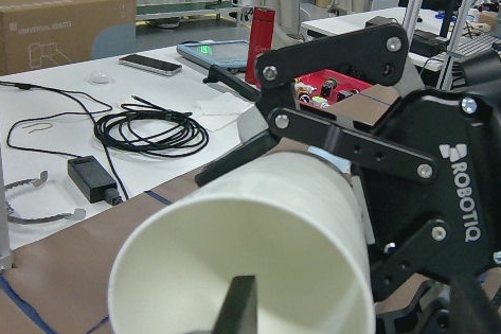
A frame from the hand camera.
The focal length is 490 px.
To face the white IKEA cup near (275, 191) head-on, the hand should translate three centimetres to the left and four centimetres up.
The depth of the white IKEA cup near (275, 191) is fourteen centimetres.
